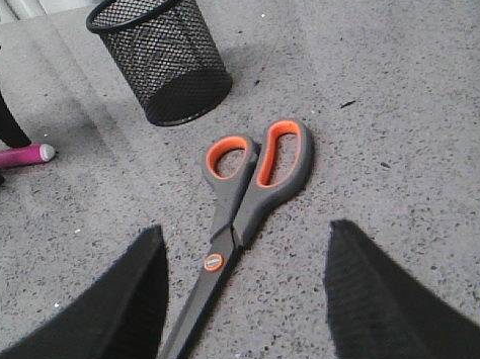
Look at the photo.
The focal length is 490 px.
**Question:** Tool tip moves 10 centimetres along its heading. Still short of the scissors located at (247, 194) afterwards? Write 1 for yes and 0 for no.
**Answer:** 1

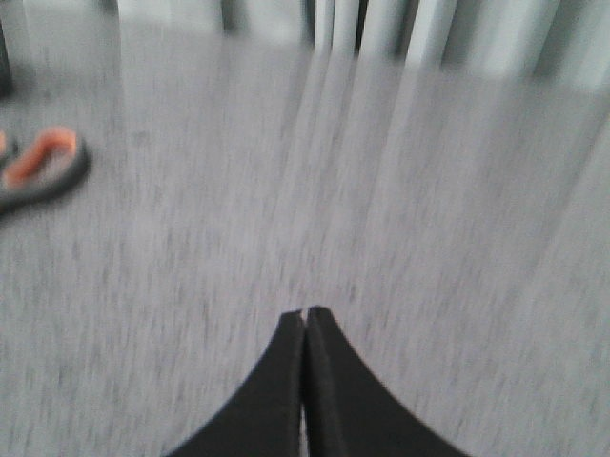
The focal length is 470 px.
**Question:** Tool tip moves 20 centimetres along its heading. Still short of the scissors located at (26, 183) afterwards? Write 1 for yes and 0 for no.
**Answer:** 0

